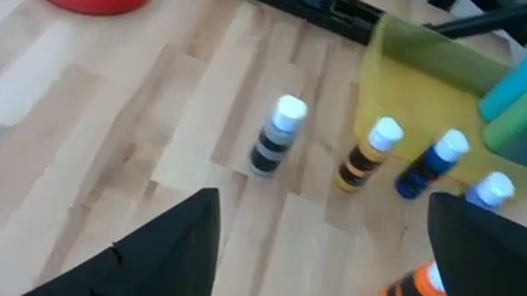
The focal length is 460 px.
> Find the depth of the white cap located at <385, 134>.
43.4 cm.
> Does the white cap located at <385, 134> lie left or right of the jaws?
Right.
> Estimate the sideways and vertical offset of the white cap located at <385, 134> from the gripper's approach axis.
8.4 cm to the right and 9.7 cm down.
